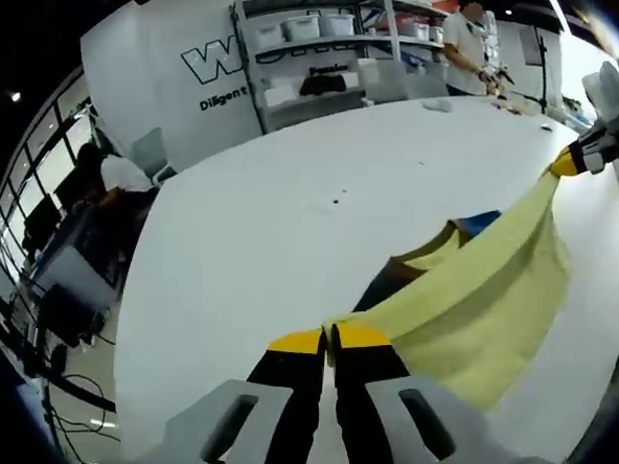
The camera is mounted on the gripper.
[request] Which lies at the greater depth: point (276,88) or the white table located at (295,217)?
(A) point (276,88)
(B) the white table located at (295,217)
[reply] (A)
